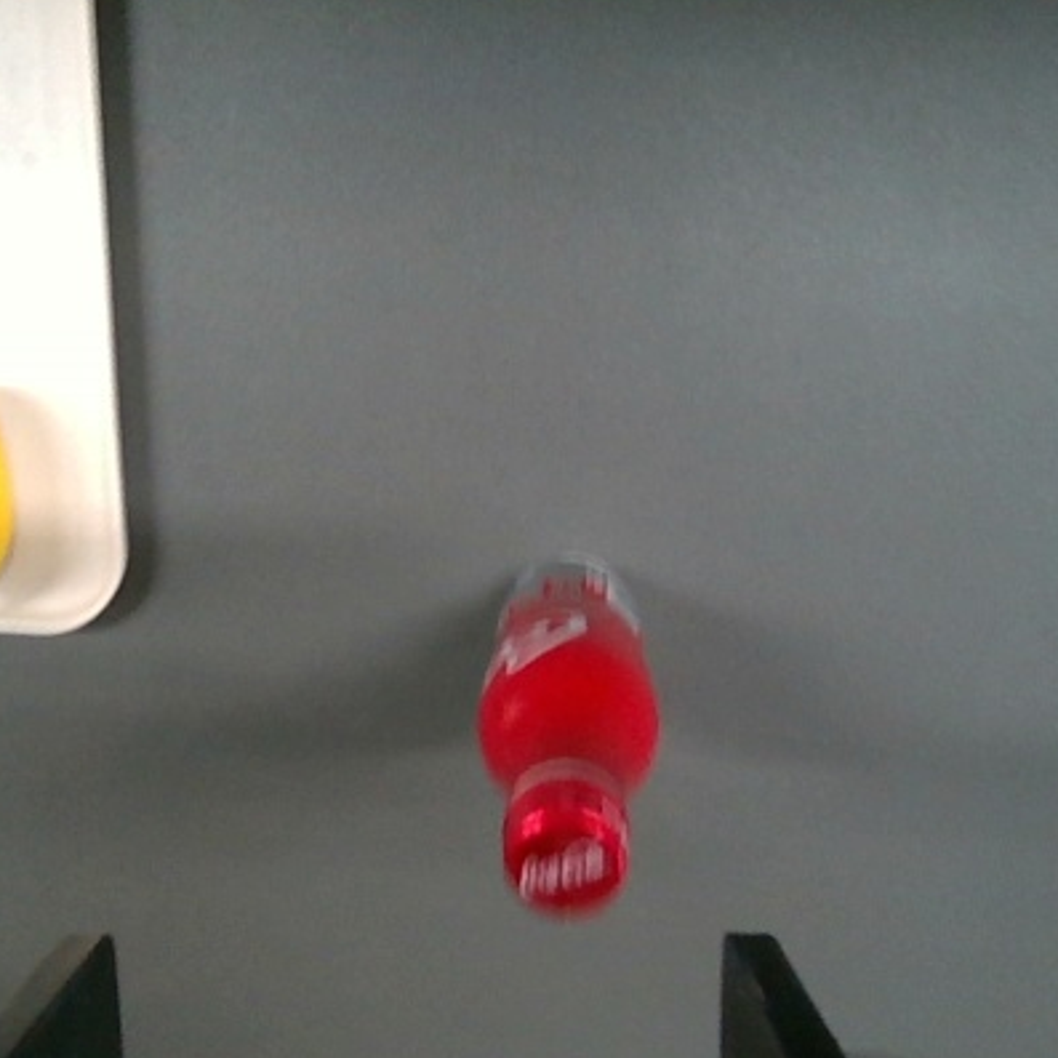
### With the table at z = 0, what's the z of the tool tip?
232 millimetres.

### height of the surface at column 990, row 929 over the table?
0 millimetres.

